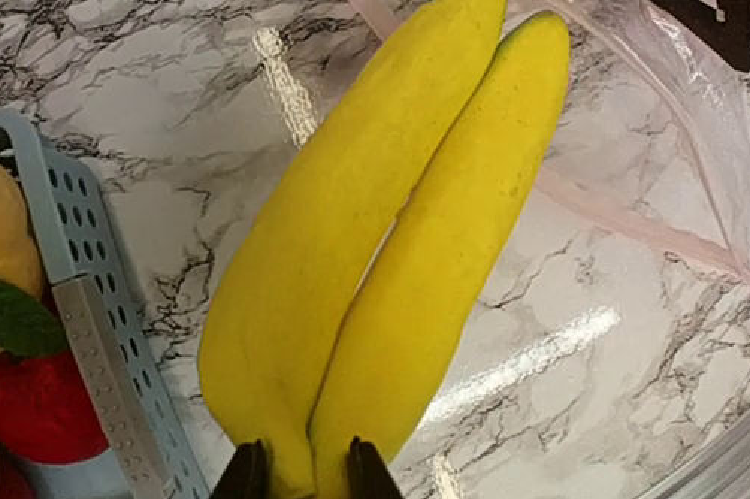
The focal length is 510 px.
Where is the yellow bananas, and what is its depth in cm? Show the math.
Pixel: (398, 268)
Edges: (271, 199), (472, 300)
Apparent size = sqrt((472 - 271)^2 + (300 - 199)^2) = 225 px
Physical size ≈ 6.0 cm
Depth = focal length * physical size / apparent size = 510 * 6.0 / 225 = 13.6 cm
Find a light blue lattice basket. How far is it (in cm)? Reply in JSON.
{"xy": [99, 326], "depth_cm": 14.7}
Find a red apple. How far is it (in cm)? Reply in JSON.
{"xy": [39, 401], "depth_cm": 15.6}
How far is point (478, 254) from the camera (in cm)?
12.8
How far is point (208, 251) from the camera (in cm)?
23.0
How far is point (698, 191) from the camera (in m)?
0.23
